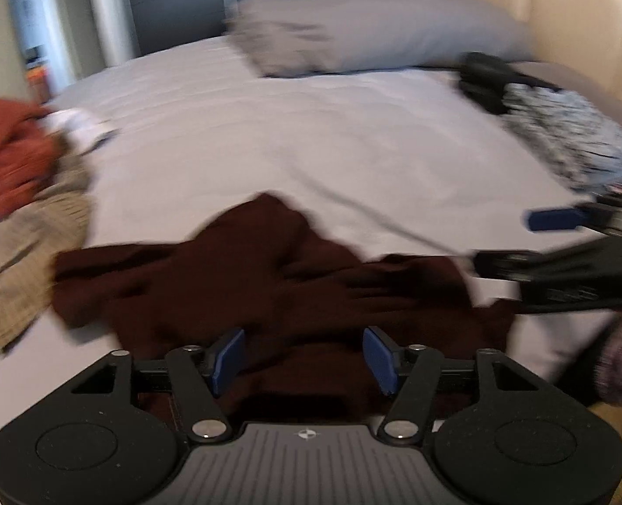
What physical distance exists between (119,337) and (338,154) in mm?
374

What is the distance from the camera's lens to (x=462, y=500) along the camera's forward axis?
39mm

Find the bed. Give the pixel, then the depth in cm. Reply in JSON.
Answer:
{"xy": [304, 139], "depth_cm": 49.7}

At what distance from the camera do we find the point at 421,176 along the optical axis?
1.403ft

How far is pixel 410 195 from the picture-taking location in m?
0.40

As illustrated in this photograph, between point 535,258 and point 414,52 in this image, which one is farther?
point 414,52

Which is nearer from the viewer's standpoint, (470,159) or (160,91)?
(470,159)

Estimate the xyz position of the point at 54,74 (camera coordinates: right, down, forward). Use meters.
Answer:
(-2.763, -1.952, 2.303)

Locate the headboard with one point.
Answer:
(567, 13)

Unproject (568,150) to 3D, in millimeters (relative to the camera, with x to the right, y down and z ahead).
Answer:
(426, -171, 395)

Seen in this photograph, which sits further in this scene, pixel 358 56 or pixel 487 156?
pixel 358 56

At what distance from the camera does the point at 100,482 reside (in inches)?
1.48

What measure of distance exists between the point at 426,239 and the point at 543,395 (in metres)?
0.30

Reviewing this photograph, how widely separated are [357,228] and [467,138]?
13.04 inches

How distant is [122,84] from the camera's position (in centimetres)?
84.6

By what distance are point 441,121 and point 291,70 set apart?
0.39 meters

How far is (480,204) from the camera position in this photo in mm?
390

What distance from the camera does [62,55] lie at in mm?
2206

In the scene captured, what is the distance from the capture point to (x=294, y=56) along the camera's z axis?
2.304 feet
